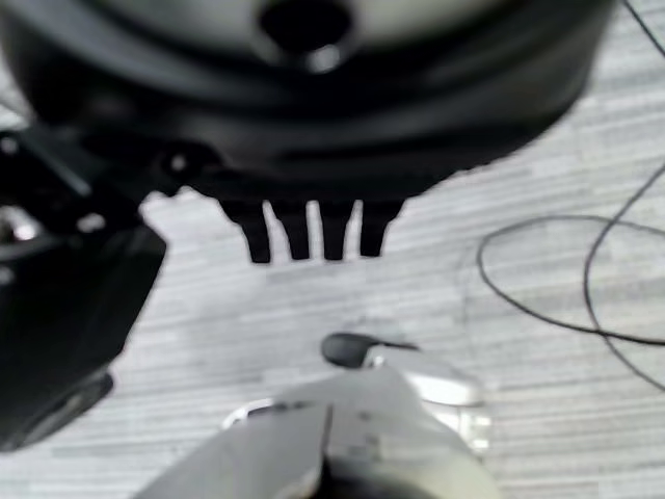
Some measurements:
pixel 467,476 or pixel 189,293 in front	pixel 467,476
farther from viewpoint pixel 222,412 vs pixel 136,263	pixel 222,412
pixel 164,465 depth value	637 mm
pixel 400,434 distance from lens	115 mm
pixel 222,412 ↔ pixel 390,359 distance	451 mm
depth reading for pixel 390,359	322 mm
